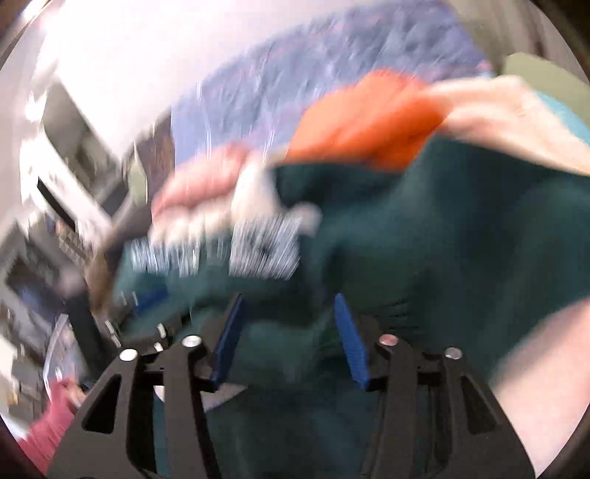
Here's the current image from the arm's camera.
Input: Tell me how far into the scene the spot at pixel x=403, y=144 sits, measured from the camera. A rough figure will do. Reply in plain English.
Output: In camera coordinates, the spot at pixel x=403, y=144 has a depth of 20 centimeters.
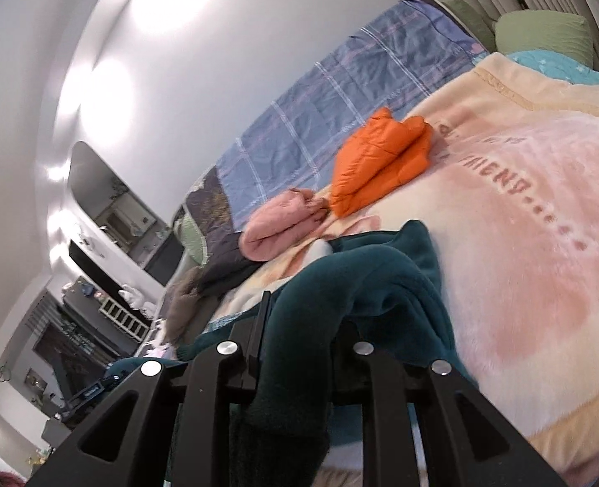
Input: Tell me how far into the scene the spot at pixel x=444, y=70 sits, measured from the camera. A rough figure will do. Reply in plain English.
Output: In camera coordinates, the spot at pixel x=444, y=70 has a depth of 77 centimeters.
